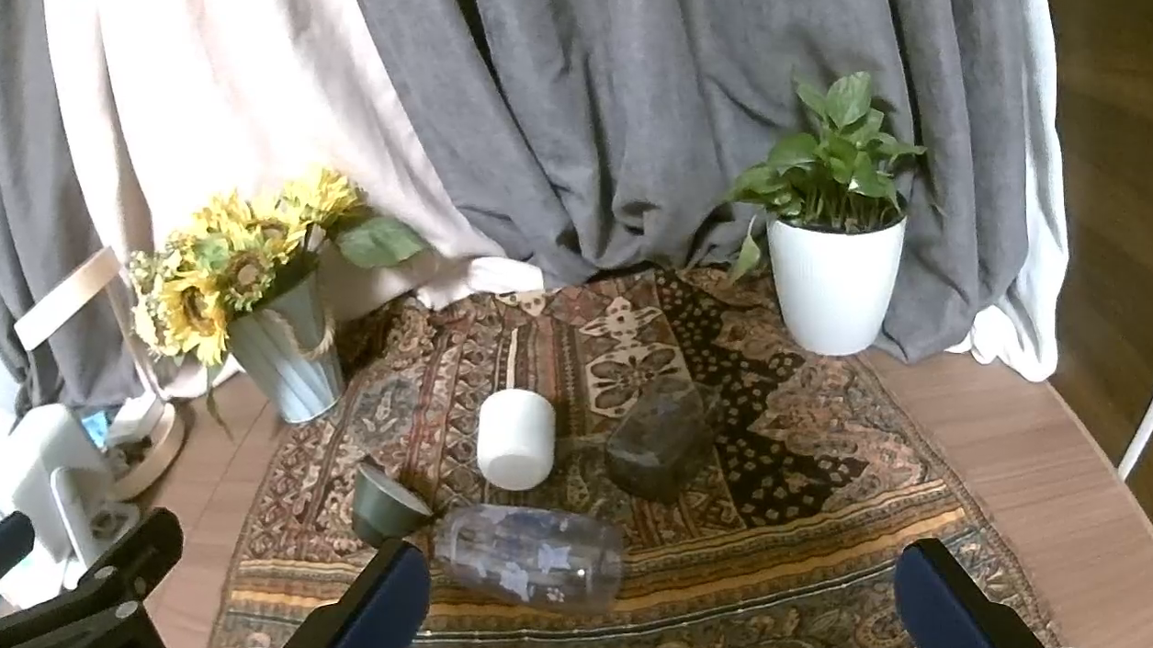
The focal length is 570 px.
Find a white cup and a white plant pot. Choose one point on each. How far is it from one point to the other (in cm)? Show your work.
White cup: at (517, 437), depth: about 44.7 cm
White plant pot: at (836, 283), depth: about 50.8 cm
Difference in the image plane: about 31.2 cm
Depth difference = 50.8 - 44.7 = 6.1 cm
Straight-line distance = sqrt(difference in the image plane^2 + depth difference^2) = sqrt(31.2^2 + 6.1^2) = 31.8 cm
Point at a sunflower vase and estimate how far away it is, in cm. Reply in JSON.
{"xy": [294, 348], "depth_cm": 51.4}
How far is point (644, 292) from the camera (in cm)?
70.0
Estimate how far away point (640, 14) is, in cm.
42.8
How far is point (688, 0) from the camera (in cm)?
49.8
